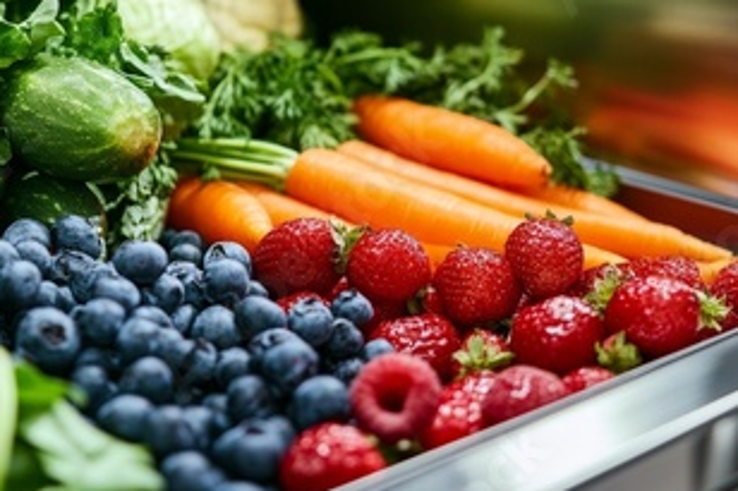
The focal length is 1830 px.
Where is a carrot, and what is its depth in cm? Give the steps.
Pixel: (525, 204)
Edge pixels: (339, 147), (722, 257)
Apparent size = √((722 - 339)² + (257 - 147)²) = 398 px
Real size ≈ 15.5 cm
Distance = focal length · real size / apparent size = 1830 · 15.5 / 398 = 71.3 cm
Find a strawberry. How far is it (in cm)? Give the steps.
Pixel: (662, 314)
Edge pixels: (607, 312), (724, 314)
Apparent size = √((724 - 607)² + (314 - 312)²) = 117 px
Real size ≈ 3.7 cm
Distance = focal length · real size / apparent size = 1830 · 3.7 / 117 = 57.9 cm
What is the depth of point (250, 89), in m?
0.772
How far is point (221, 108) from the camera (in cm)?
75.7
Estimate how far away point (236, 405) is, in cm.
50.6
